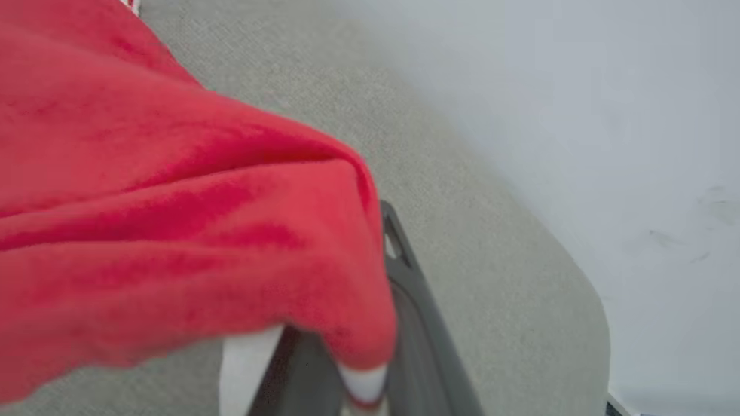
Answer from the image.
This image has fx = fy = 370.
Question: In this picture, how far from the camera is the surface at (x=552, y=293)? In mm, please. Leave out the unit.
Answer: 389

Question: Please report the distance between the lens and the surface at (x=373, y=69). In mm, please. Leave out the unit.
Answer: 347

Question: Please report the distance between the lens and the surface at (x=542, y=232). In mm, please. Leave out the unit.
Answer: 434

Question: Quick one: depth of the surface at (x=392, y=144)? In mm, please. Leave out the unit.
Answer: 321

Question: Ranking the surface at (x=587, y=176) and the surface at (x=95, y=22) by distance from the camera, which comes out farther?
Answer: surface at (x=587, y=176)

